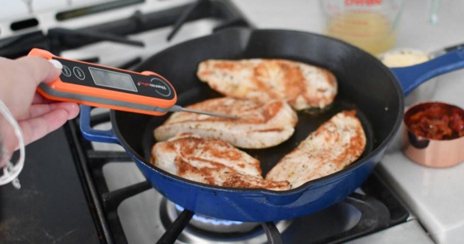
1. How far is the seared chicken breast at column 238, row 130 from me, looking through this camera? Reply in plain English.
The seared chicken breast at column 238, row 130 has a depth from the camera of 77.5 cm.
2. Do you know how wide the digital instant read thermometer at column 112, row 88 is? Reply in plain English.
For the digital instant read thermometer at column 112, row 88, the width is 3.7 cm.
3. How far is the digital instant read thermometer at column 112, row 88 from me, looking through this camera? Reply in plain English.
From the viewpoint of this photo, the digital instant read thermometer at column 112, row 88 is 64.0 cm away.
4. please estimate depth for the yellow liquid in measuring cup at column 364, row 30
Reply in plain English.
The distance from the camera to the yellow liquid in measuring cup at column 364, row 30 is 86.9 cm.
